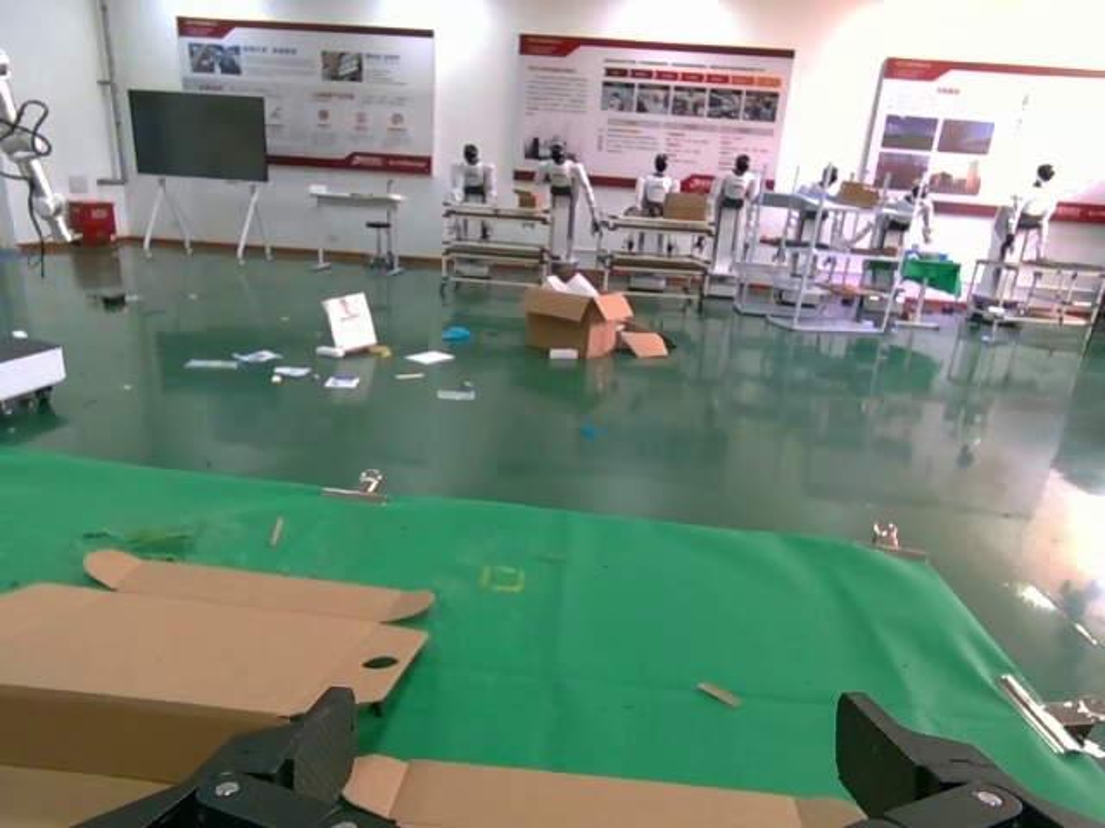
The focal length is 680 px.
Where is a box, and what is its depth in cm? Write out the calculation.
Position in the image: (561, 319)
Opposite edges: (525, 318), (616, 327)
Span in pixels = √((616 − 525)² + (327 − 318)²) = 91 px
Physical span ≈ 59.5 cm
Depth = focal length × physical span / span in pixels = 680 × 59.5 / 91 = 444.6 cm
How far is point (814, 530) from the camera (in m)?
2.327
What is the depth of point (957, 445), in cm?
308.6
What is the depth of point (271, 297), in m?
5.311
